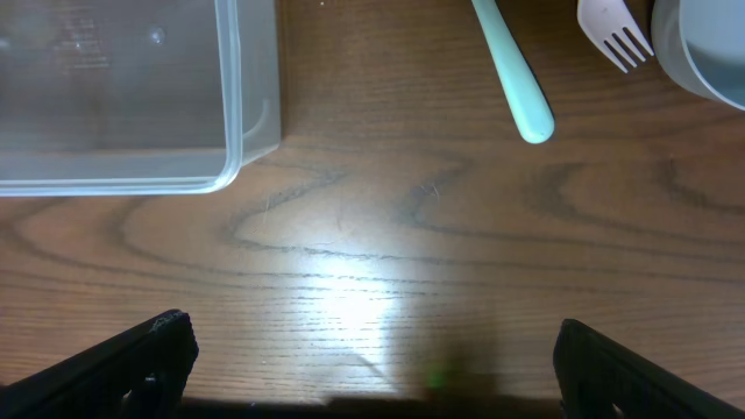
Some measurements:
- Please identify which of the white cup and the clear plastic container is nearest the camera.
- The white cup.
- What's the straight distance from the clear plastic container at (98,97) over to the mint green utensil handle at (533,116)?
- 30.6cm.
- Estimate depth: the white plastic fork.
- 22.2cm.
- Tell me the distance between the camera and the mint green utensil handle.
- 23.9cm.
